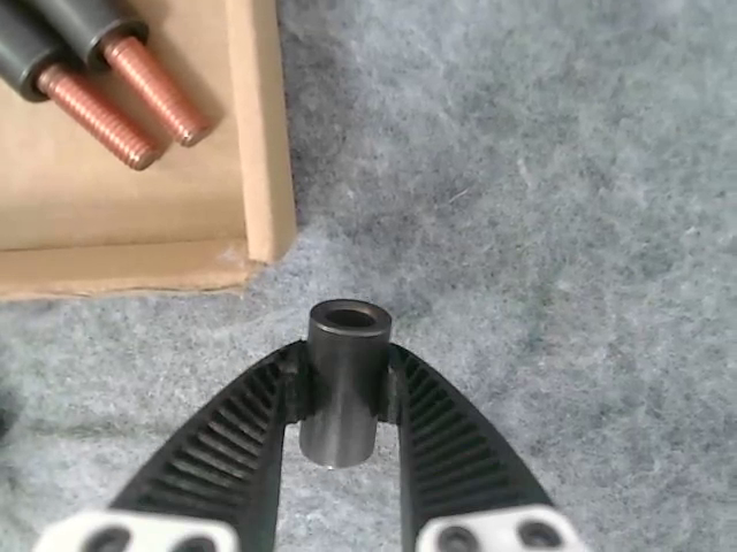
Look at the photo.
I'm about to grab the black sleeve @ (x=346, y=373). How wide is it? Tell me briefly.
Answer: Looks like 1.8 centimetres.
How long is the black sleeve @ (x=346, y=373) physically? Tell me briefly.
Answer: Somewhere around 4.0 centimetres.
